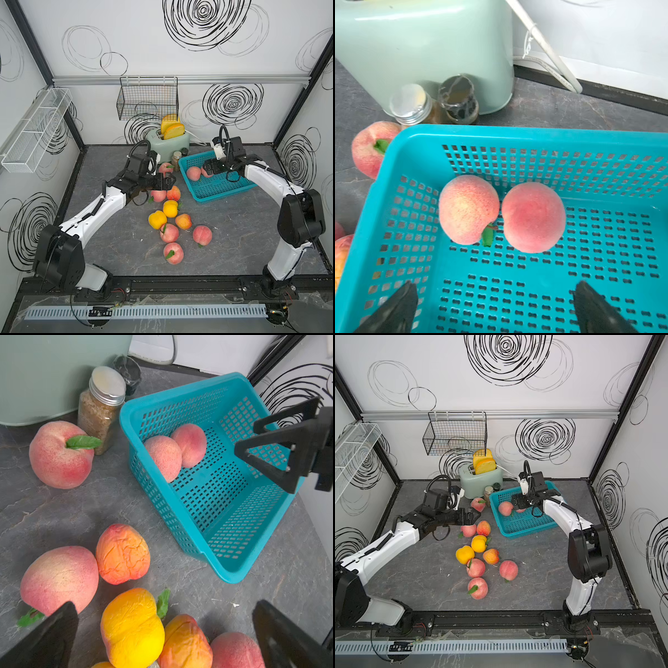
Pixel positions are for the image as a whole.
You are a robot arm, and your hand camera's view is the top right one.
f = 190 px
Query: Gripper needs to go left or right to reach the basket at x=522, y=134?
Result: Right.
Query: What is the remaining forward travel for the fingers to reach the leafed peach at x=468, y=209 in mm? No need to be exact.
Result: 91 millimetres.
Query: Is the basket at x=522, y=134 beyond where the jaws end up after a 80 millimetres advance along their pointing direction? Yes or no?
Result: Yes.
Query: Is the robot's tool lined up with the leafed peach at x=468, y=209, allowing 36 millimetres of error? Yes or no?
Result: No.
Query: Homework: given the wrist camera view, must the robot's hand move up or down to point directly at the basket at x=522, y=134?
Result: Up.
